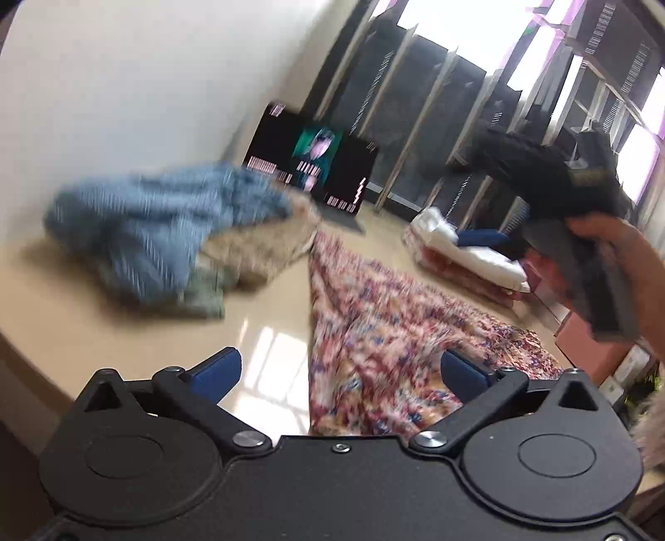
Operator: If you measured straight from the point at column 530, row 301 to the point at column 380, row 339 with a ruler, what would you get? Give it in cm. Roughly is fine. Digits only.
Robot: 72
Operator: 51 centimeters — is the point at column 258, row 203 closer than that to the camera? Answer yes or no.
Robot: yes
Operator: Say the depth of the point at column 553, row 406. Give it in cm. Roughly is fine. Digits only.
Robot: 6
